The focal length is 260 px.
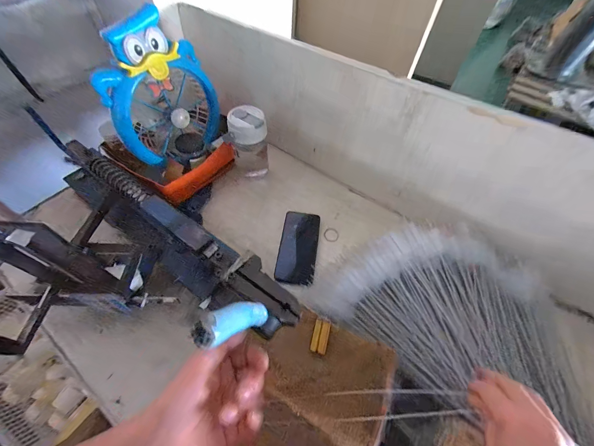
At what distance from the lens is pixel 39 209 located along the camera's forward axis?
22.46 inches

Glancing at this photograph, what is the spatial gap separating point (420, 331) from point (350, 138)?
1.255 ft

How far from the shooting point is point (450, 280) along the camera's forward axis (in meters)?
0.447

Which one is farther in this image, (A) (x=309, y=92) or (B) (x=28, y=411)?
(B) (x=28, y=411)

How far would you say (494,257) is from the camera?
46.0 centimetres

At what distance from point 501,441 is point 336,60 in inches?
21.92

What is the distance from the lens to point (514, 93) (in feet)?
6.214

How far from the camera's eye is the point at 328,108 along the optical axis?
0.524 m

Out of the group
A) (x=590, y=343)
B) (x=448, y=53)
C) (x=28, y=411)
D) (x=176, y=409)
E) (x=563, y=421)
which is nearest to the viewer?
(x=176, y=409)

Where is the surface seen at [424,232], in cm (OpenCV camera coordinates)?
(22.5, 1.6, 45.8)

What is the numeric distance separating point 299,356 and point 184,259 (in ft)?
0.829

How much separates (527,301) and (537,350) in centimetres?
7.7

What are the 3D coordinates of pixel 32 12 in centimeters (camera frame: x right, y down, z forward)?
(-56.9, -45.3, 55.6)

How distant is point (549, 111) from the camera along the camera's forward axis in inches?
72.94

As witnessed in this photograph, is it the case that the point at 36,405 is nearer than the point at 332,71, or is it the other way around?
the point at 332,71

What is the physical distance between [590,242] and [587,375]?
0.221 meters

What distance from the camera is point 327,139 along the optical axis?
572 mm

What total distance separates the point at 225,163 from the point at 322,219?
263 millimetres

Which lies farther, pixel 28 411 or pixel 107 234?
pixel 28 411

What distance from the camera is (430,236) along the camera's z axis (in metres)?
0.458

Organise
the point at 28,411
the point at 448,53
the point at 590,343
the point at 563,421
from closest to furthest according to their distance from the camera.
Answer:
the point at 563,421
the point at 590,343
the point at 28,411
the point at 448,53

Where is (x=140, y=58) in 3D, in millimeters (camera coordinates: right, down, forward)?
(-270, -282, 445)

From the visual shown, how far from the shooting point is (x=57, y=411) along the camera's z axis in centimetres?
61.5
